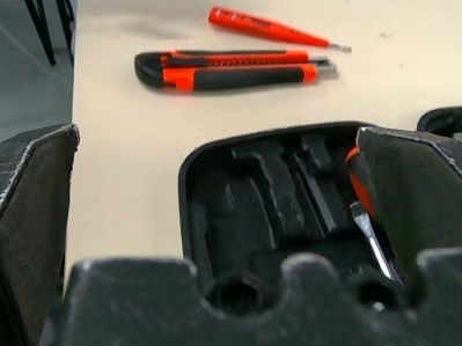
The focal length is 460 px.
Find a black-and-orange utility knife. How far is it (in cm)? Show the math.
Pixel: (183, 71)
Edges: (136, 72), (336, 69)
Span in pixels = √((336 − 136)² + (72 − 69)²) = 200 px
True span ≈ 15.3 cm
Depth = focal length × true span / span in pixels = 460 × 15.3 / 200 = 35.2 cm
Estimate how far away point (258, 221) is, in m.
0.25
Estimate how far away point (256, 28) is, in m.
0.38
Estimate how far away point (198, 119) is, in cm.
31.9
